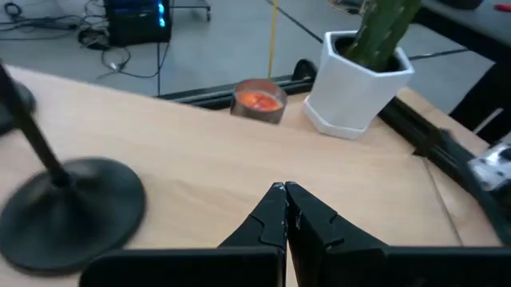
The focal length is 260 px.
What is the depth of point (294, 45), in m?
2.832
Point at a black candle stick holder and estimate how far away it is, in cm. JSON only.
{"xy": [72, 215], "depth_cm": 13.2}
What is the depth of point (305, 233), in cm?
7.3
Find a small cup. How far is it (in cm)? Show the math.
Location: (259, 100)
Opposite edges: (234, 93), (285, 104)
Size in pixels = sqrt((285 - 234)**2 + (104 - 93)**2) = 52 px
Real size ~ 7.3 cm
Depth = focal length * real size / size in pixels = 260 * 7.3 / 52 = 36.5 cm
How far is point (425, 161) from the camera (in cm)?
23.0
